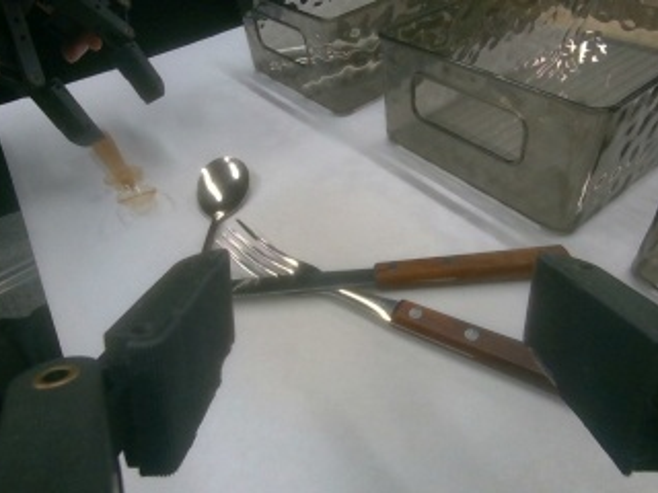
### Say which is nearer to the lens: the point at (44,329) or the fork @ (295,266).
the fork @ (295,266)

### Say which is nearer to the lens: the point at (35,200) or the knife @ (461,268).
the knife @ (461,268)

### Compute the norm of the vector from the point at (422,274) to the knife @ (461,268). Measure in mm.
20 millimeters

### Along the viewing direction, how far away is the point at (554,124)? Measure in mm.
206 millimeters

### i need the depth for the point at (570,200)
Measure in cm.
22.5 centimeters

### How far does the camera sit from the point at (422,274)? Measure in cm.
22.3 centimeters

